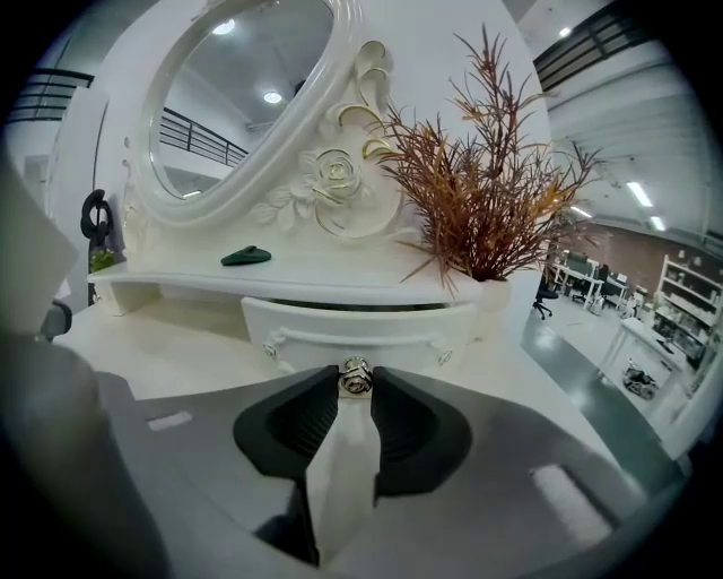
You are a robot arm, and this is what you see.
1. What's the depth of the spot at pixel (263, 312) in this frame?
4.5 inches.
2. distance from camera to the small drawer at pixel (355, 327)?
4.3 inches.
3. Tell me the distance between the spot at pixel (226, 226) and the small drawer at pixel (355, 327).
10.2 inches.
